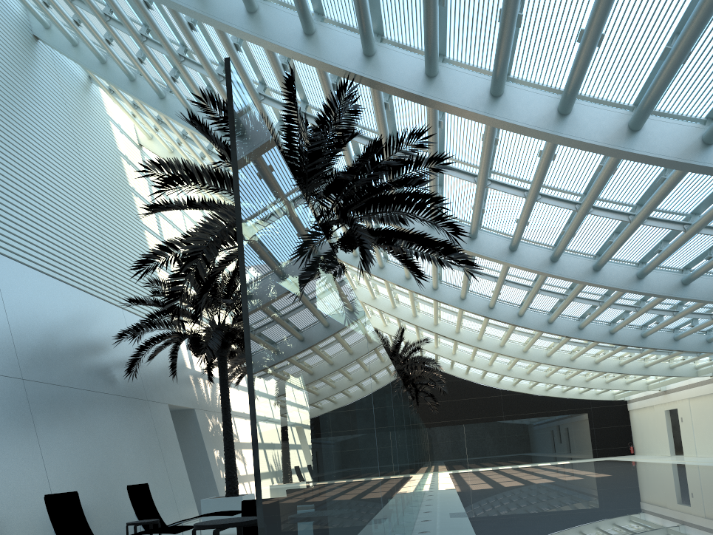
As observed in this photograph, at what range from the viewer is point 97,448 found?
42.0 ft

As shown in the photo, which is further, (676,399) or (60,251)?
(676,399)

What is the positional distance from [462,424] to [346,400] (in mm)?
35604

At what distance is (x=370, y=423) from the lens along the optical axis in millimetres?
5366

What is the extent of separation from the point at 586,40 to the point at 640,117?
1.59 meters

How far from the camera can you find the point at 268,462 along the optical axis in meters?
2.02

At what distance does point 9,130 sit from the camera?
14.8 metres

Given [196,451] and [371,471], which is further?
[196,451]

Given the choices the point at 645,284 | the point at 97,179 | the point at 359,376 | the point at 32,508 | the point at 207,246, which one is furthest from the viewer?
the point at 97,179

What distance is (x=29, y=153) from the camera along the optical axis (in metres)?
15.3

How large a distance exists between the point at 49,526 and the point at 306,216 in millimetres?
9604

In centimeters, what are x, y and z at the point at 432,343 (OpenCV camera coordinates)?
(391, 386, 3301)

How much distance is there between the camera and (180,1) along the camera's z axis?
10618 millimetres

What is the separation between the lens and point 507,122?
31.0 feet

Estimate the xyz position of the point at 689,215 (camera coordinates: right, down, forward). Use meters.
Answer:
(5.96, -0.90, 11.93)

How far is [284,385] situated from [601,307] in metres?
16.8

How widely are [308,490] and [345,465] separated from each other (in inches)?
44.5

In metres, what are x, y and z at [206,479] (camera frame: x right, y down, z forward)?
(-4.52, 6.30, 18.52)

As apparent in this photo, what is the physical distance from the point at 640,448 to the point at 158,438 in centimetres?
2927

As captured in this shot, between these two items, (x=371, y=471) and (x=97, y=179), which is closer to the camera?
(x=371, y=471)

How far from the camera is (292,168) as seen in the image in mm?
9903

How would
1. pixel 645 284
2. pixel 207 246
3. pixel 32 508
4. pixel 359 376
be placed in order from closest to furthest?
pixel 359 376 < pixel 207 246 < pixel 32 508 < pixel 645 284

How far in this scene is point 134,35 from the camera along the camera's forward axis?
46.3 ft
